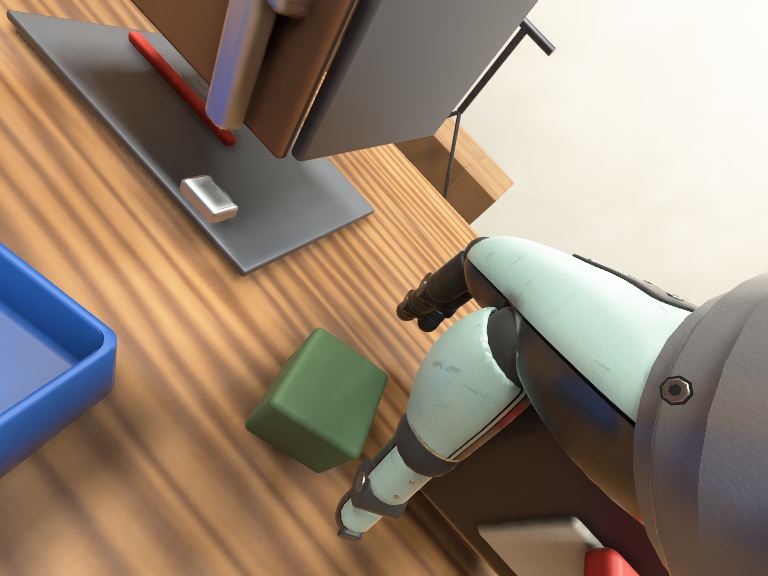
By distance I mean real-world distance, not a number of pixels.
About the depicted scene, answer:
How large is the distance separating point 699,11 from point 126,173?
208.2cm

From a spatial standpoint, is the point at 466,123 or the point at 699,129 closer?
the point at 699,129

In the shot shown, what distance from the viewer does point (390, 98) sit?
0.601 feet

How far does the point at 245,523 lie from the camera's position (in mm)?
168

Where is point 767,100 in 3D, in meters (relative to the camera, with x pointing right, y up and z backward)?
(1.547, 0.756, -1.340)

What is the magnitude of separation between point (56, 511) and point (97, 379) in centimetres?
5.6

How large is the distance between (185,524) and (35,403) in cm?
8.8

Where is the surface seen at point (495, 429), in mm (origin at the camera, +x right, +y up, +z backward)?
(31, -39, -91)

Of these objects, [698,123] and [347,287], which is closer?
[347,287]

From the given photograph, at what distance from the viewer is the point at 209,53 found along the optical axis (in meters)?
0.151

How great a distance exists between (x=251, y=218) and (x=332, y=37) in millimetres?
167

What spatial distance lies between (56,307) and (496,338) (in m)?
0.167

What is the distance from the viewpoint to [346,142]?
0.612 feet

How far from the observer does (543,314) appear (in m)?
0.074

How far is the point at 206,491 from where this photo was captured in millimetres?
166

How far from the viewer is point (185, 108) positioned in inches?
11.25

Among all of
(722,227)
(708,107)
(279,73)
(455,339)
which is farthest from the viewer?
(722,227)

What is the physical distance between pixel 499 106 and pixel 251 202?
1936 millimetres

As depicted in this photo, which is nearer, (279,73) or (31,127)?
(279,73)

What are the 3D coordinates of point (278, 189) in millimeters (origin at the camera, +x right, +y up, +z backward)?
(-94, 88, -296)

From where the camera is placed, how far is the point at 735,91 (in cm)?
137.1

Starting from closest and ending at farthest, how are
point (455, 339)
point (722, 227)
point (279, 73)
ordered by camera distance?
point (455, 339) → point (279, 73) → point (722, 227)

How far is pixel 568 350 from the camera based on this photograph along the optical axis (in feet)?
0.211
